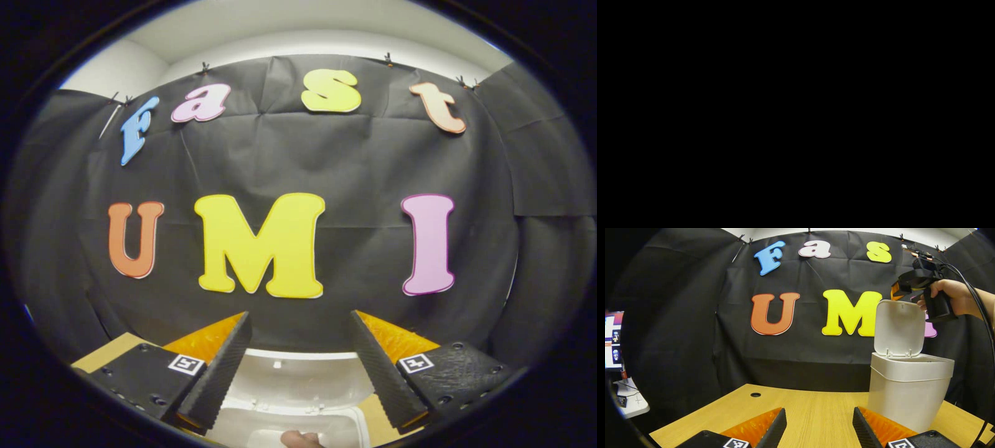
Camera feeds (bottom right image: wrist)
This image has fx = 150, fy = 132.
I want the one farther from the camera, the raised lid seen at (899, 328) or the bin seen at (909, 388).
raised lid

I want the one farther from the camera, the point at (838, 261) or the point at (939, 390).
point at (838, 261)

I want the one farther from the camera, the point at (911, 342) or the point at (756, 328).
point at (756, 328)

I want the one farther from the camera, the point at (872, 318) or the point at (774, 257).
point at (774, 257)

Compute the depth of the point at (947, 330) in camera coordinates. Measure in millimetres. Leave out the unit.
561

Please give distance of the bin seen at (909, 388) from the raised lid seen at (899, 328). Measure in millimetres. Leave out the unit.
240

The point at (838, 261) and the point at (756, 328): distance, in millimetres? Leave out the unit.
677

